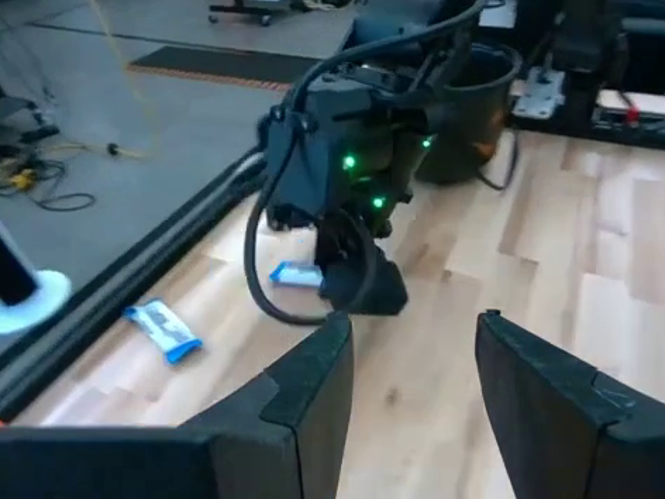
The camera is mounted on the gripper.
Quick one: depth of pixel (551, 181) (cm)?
55.2
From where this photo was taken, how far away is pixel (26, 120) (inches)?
112.5
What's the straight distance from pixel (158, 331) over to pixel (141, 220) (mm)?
1758
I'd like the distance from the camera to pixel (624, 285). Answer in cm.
41.6
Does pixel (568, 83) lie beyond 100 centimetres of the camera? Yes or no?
no
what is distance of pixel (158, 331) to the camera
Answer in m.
0.427
